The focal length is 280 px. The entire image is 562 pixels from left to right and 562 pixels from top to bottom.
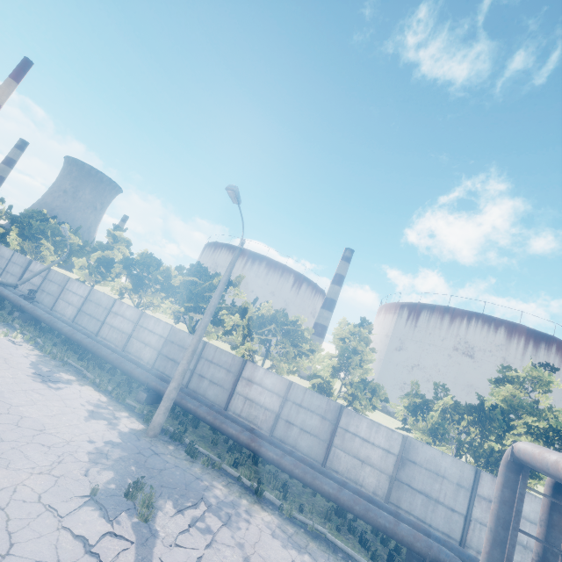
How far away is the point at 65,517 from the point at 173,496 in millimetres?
2835

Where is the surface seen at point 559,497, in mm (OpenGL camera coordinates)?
(7186, -5579, -7242)

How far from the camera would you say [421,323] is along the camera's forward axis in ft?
244

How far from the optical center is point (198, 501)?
8.30m

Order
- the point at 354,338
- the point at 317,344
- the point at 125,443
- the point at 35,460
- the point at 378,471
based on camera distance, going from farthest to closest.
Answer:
the point at 317,344 > the point at 354,338 > the point at 378,471 > the point at 125,443 > the point at 35,460

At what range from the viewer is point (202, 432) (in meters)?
13.6

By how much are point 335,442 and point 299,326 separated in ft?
25.3

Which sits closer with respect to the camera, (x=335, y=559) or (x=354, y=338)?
(x=335, y=559)

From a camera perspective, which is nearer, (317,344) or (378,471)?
(378,471)

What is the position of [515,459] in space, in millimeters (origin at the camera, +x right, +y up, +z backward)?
(6269, -4787, -7527)

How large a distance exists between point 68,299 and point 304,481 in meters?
22.0

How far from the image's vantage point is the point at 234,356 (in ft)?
53.5

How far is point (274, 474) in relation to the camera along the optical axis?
38.5ft

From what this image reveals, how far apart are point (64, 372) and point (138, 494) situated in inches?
369

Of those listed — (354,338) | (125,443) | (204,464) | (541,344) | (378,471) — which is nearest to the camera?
(125,443)

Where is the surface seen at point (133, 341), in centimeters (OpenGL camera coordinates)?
(-995, -407, -1900)

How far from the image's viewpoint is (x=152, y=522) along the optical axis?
7.02 meters

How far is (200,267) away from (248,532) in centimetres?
1592

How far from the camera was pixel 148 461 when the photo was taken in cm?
945

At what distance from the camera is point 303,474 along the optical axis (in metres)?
10.8

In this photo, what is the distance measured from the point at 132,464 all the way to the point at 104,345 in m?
10.4

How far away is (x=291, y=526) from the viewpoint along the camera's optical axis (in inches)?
362

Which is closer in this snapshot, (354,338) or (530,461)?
(530,461)
